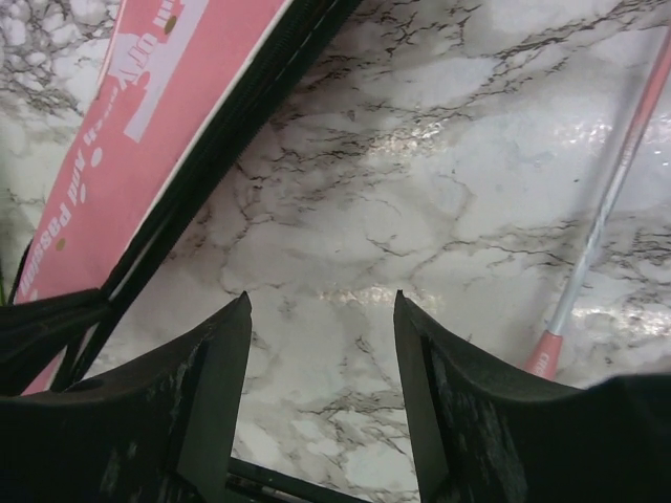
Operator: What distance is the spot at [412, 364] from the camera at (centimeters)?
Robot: 11.6 cm
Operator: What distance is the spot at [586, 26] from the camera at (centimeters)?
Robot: 20.3 cm
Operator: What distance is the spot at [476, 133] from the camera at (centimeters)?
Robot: 23.1 cm
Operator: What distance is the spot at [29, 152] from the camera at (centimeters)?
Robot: 38.2 cm
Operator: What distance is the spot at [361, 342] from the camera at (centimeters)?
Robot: 28.2 cm
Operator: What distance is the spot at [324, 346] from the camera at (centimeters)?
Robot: 29.4 cm
